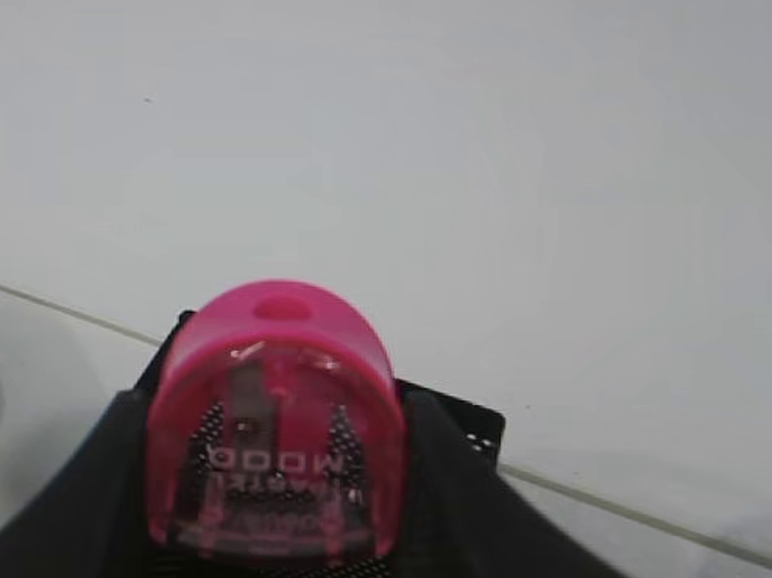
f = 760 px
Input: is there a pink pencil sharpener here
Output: yes
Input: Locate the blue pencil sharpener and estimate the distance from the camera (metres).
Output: I can't answer that: there isn't a blue pencil sharpener in the photo.
